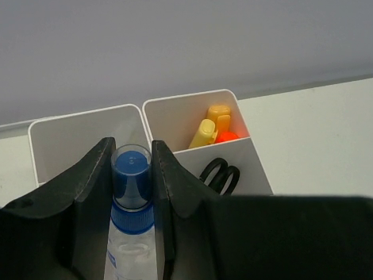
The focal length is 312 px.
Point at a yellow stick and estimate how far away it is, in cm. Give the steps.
Pixel: (204, 132)
Opposite edges: (200, 146), (213, 121)
Span in the image = sqrt((213 - 200)^2 + (146 - 121)^2) = 28 px
Real span: about 2.5 cm
Depth = focal length * real span / span in the image = 312 * 2.5 / 28 = 27.9 cm
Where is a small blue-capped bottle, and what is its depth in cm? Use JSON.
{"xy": [131, 171], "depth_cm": 12.3}
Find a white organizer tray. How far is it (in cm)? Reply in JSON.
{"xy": [85, 123], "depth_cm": 26.8}
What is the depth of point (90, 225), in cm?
9.3
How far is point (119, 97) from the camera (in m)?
0.484
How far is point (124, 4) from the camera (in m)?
0.385
